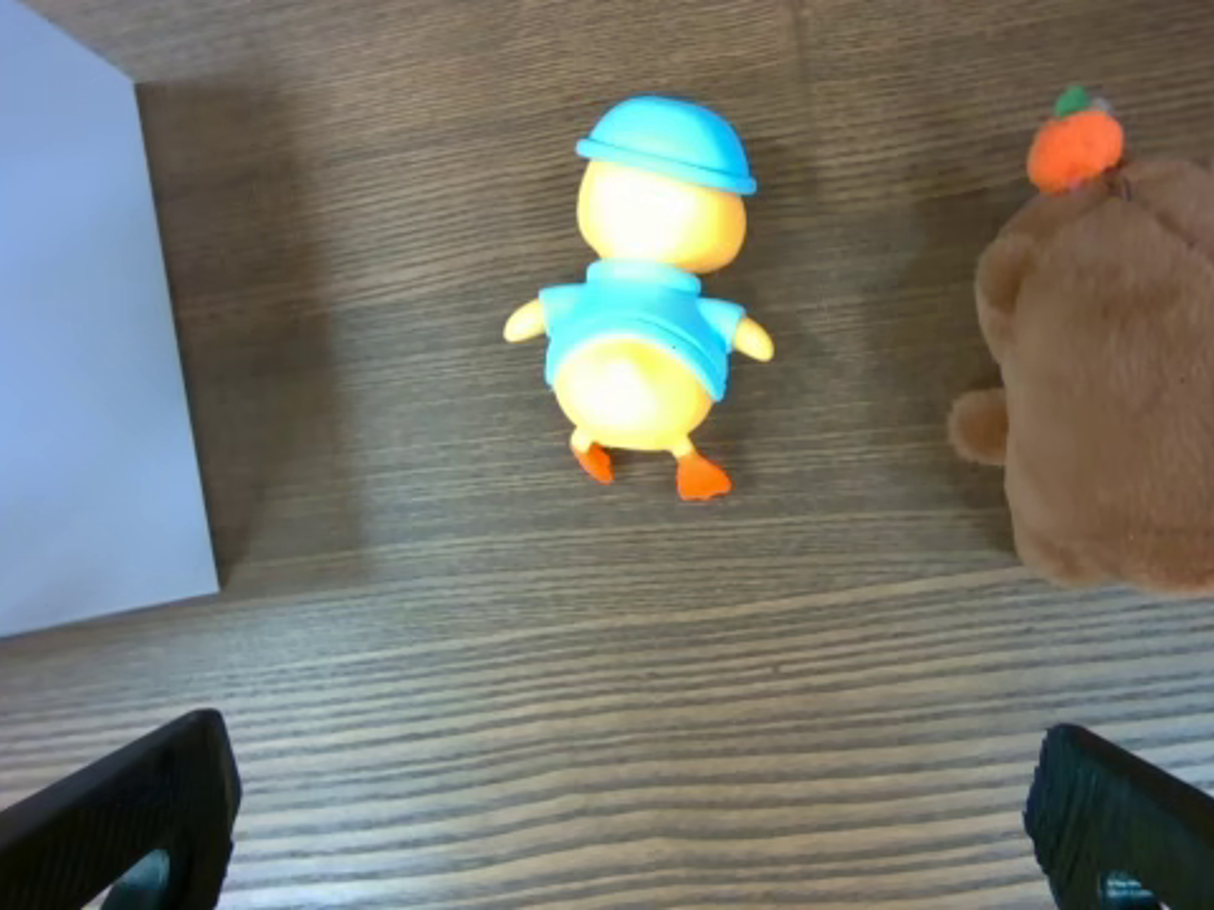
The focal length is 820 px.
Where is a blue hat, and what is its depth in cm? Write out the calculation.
Position in the image: (658, 135)
Edge pixels: (599, 120), (744, 155)
Apparent span = √((744 − 599)² + (155 − 120)²) = 149 px
Real span ≈ 4.3 cm
Distance from the camera = focal length × real span ÷ apparent span = 820 × 4.3 ÷ 149 = 23.7 cm
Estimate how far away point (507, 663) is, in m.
0.271
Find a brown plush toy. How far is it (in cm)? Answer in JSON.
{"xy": [1192, 428], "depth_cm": 17.5}
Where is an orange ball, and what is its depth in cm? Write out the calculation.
Position in the image: (1078, 142)
Edge pixels: (1060, 121), (1088, 177)
Apparent span = √((1088 − 1060)² + (177 − 121)²) = 63 px
Real span ≈ 1.7 cm
Distance from the camera = focal length × real span ÷ apparent span = 820 × 1.7 ÷ 63 = 22.1 cm
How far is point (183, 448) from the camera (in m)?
0.281
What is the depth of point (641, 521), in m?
0.269
